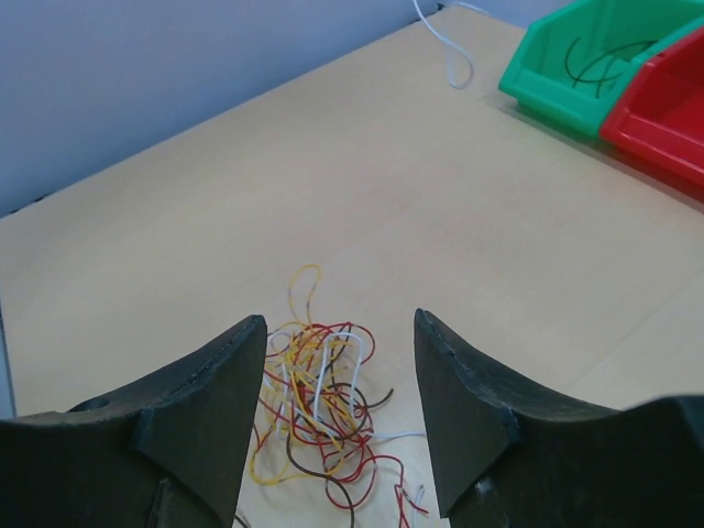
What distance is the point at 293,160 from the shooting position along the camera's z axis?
0.483m

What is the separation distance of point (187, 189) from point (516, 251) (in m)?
0.346

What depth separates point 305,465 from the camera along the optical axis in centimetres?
28.0

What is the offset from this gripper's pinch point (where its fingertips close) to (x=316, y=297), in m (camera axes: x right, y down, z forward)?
(-0.026, 0.006, 0.213)

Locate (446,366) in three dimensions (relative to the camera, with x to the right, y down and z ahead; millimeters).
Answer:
(21, 23, 100)

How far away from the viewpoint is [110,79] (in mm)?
515

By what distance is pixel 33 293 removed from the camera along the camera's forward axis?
0.410 metres

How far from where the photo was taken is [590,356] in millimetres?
299

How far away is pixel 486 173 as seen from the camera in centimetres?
42.7

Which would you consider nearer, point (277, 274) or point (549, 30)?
point (277, 274)

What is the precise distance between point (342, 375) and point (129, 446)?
0.860ft

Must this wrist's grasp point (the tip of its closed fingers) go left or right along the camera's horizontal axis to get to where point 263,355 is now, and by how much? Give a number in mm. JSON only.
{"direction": "left", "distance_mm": 25}

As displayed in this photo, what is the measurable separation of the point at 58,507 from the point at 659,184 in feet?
1.536

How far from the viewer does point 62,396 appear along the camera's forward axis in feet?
1.102

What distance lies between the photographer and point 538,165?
16.67 inches

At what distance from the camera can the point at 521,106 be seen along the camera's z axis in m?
0.486

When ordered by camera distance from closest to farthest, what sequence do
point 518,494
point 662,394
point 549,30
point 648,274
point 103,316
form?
point 518,494 < point 662,394 < point 648,274 < point 103,316 < point 549,30

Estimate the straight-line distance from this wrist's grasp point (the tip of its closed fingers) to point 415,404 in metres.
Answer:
0.170

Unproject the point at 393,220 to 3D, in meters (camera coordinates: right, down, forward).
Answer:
(0.036, -0.043, 0.405)

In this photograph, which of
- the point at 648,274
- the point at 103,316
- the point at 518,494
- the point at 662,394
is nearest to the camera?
the point at 518,494

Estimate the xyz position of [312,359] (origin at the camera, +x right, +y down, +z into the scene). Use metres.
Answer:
(-0.031, 0.068, 0.322)

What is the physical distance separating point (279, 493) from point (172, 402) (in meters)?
0.229

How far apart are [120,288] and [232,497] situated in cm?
34.6

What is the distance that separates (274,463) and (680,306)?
30.7cm

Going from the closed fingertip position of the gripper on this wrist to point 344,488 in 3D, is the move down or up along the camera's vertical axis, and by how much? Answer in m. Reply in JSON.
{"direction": "down", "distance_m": 0.118}

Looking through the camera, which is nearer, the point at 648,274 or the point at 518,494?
the point at 518,494
